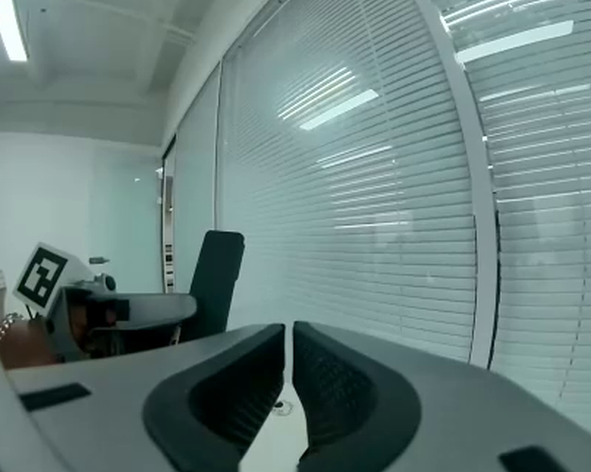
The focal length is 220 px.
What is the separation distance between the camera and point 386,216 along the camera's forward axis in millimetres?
497

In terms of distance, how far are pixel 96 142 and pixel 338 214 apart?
3402mm

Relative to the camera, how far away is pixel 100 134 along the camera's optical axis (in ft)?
7.349

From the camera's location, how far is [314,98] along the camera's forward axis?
648 mm

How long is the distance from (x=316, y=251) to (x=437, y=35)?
0.644 meters

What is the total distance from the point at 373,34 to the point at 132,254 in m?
3.201

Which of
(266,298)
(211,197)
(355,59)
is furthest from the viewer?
(211,197)

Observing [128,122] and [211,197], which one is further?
[128,122]

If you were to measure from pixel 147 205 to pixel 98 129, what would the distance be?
129.6 cm

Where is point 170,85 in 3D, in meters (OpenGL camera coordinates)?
(-1.878, 2.219, -2.635)

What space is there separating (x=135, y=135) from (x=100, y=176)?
76.6 cm

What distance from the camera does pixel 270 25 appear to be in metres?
0.832

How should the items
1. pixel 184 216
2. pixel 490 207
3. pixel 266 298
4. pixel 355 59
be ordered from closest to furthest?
1. pixel 490 207
2. pixel 355 59
3. pixel 266 298
4. pixel 184 216

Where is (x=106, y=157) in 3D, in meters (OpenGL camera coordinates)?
(-2.516, 1.002, -2.306)

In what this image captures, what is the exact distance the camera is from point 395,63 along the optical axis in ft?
1.448

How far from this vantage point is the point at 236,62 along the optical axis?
1067mm

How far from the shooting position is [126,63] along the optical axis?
2.099m

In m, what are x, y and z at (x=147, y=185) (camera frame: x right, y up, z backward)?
(-2.030, 0.669, -2.658)

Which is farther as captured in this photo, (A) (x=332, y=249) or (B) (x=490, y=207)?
(A) (x=332, y=249)

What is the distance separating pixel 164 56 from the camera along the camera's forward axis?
7.075 feet

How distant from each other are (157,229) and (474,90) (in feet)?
10.786

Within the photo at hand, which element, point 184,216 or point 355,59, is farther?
point 184,216

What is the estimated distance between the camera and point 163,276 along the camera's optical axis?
2.729 metres
